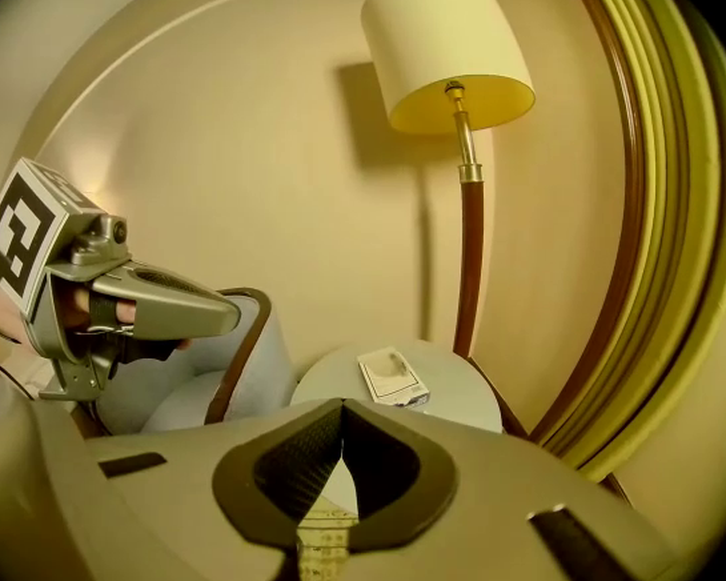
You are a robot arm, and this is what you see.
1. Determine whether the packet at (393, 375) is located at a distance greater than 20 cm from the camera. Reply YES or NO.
YES
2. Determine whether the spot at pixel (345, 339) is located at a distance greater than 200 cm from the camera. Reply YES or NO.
NO
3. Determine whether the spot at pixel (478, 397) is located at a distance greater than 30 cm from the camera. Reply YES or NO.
YES
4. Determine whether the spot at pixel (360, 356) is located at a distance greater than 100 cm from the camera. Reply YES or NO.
NO
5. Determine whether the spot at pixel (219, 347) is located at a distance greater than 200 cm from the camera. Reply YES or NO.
NO
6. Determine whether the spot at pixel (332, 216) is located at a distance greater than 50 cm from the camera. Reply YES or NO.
YES
